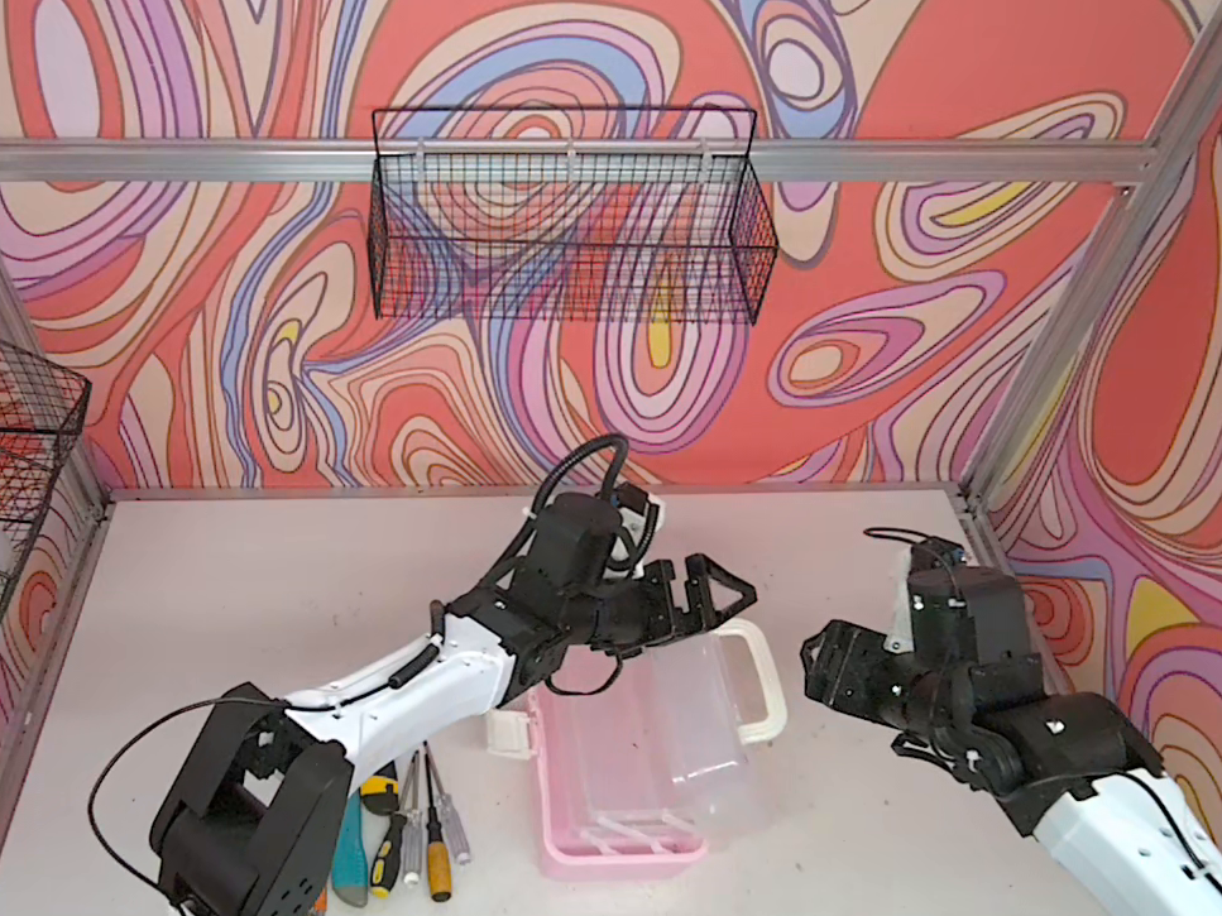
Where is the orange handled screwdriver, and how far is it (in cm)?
(441, 861), 89.5 cm
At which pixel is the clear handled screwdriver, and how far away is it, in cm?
(450, 824), 94.1 cm
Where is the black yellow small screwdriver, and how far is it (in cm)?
(382, 863), 88.6 cm
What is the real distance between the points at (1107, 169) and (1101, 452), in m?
0.30
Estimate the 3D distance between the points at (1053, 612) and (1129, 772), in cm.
70.3
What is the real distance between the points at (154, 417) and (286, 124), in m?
0.42
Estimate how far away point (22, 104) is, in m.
0.89
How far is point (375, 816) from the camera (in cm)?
93.8
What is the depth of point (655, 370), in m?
1.15
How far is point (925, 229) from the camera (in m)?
1.01
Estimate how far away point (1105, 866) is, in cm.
49.1
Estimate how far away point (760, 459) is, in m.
1.26
